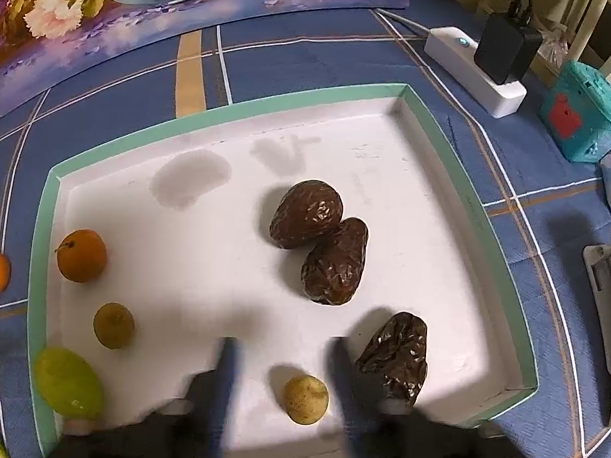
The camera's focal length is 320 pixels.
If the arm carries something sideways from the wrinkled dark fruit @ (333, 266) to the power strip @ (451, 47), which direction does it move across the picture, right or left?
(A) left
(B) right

(B) right

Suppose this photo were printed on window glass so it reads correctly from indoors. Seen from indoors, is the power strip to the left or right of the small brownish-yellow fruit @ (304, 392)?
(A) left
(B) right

(B) right

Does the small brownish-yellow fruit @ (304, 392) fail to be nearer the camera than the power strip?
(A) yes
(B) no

(B) no

